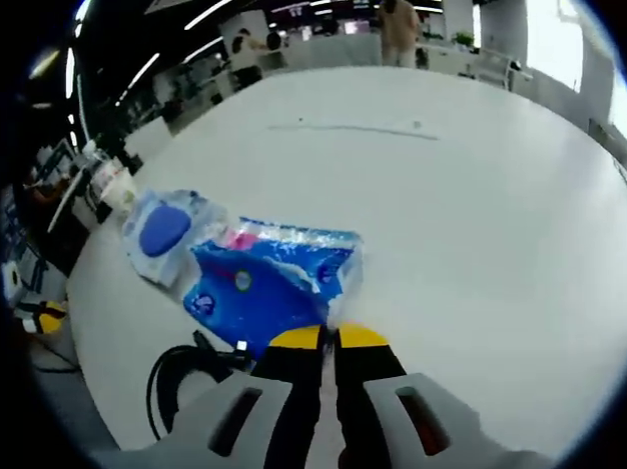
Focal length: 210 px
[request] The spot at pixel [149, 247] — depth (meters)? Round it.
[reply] ~0.21 meters
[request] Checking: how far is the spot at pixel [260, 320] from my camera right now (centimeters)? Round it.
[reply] ~13 centimeters
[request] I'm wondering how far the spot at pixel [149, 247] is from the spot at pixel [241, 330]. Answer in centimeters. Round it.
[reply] ~18 centimeters
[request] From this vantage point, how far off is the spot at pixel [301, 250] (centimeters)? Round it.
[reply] ~14 centimeters
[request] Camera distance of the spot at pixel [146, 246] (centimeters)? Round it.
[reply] ~21 centimeters
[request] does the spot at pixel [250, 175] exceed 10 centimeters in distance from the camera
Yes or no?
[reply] Yes
